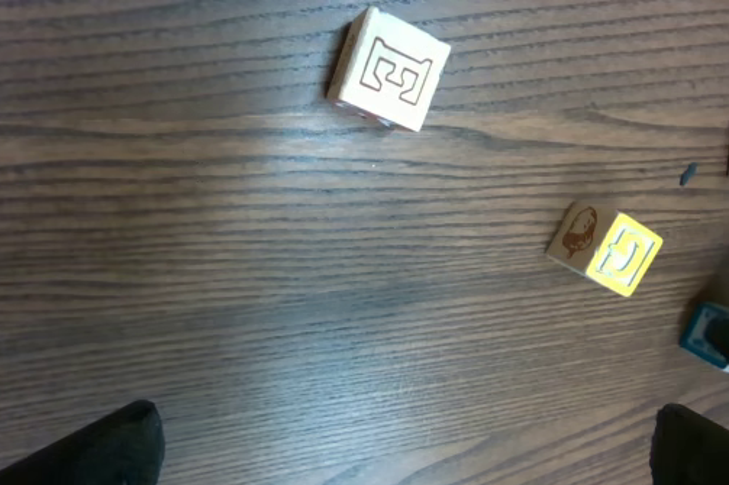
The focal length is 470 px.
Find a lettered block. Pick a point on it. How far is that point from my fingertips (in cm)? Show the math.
Where the fingertips would meet: at (395, 428), depth ~ 9.5 cm
Lettered block: at (606, 246), depth ~ 19.6 cm
Ahead = object depth - fingertip depth = 19.6 - 9.5 = 10.1 cm
Right of the fingertips ~ 8.7 cm
Down from the fingertips ~ -4.0 cm
Distance = sqrt(ahead**2 + right**2 + down**2) = sqrt(10.1**2 + 8.7**2 + (-4.0)**2) = 13.9 cm
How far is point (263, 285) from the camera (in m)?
0.19
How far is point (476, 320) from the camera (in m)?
0.23
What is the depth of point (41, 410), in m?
0.18
